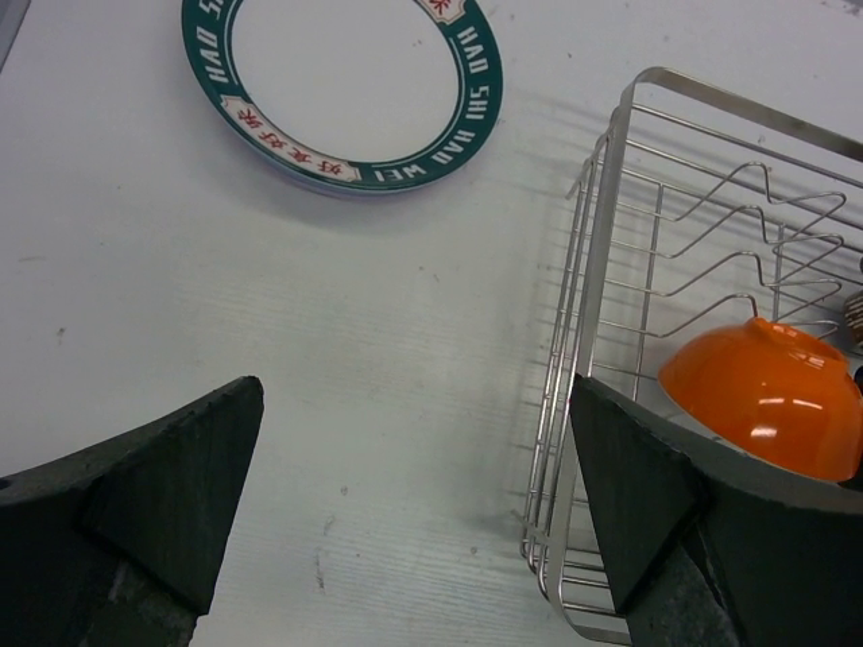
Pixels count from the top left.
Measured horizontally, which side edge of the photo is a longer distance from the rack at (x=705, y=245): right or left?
Left
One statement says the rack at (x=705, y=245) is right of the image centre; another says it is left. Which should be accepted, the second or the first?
The first
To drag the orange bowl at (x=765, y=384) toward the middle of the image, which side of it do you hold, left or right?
Left
